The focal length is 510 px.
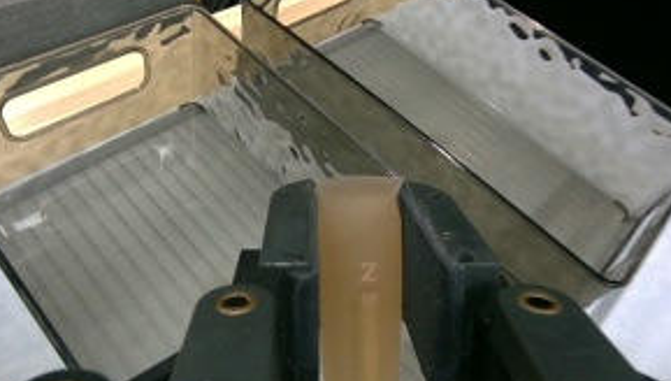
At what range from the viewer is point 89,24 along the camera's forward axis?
1.41 m

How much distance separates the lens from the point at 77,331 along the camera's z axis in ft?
0.77

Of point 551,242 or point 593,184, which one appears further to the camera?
point 593,184

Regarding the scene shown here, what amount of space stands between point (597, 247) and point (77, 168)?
1.077ft

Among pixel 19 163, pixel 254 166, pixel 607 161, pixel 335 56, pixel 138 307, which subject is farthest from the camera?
pixel 335 56

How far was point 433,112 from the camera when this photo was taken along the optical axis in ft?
1.26

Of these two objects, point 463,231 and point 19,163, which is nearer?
point 463,231

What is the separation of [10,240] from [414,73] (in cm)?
30.3

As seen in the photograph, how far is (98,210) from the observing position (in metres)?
0.28

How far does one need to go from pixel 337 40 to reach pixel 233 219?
0.19 m

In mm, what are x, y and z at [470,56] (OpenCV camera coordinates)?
(103, -102, 390)

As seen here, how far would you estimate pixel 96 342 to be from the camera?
9.17 inches

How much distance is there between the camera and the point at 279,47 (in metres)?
0.30

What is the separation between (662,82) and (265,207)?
798 mm

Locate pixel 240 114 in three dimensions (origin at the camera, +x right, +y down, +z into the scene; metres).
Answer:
(-0.060, -0.047, 0.314)

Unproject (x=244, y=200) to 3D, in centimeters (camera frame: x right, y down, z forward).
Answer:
(-5.5, 0.6, 30.2)

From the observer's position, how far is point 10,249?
0.25 meters

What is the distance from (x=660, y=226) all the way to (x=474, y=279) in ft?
0.74

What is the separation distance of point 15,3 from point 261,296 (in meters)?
1.68

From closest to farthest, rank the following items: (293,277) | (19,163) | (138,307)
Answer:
(293,277), (138,307), (19,163)

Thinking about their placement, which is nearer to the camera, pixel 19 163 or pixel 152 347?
pixel 152 347

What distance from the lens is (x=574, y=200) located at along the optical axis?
35.6 centimetres

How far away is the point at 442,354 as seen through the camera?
78 millimetres
